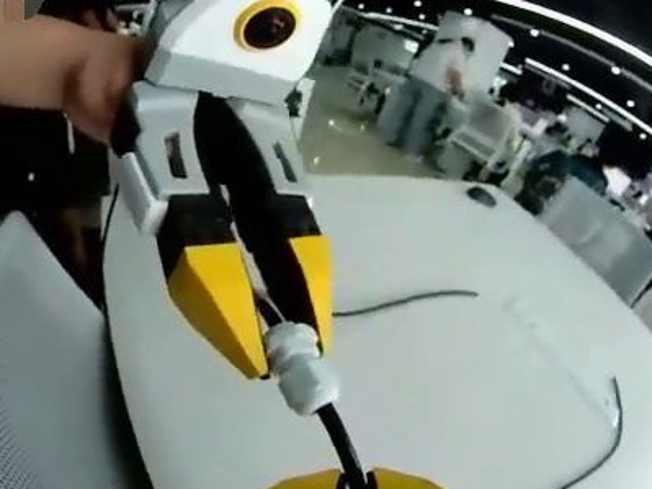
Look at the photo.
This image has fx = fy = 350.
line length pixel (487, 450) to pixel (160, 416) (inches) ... 13.4
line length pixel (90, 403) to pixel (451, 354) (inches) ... 16.6
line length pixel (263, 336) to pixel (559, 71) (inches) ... 241.8
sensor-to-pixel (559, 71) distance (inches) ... 160.7
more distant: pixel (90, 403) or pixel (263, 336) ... pixel (90, 403)
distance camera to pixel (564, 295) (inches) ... 25.6
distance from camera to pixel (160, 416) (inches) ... 10.1
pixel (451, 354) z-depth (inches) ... 16.2
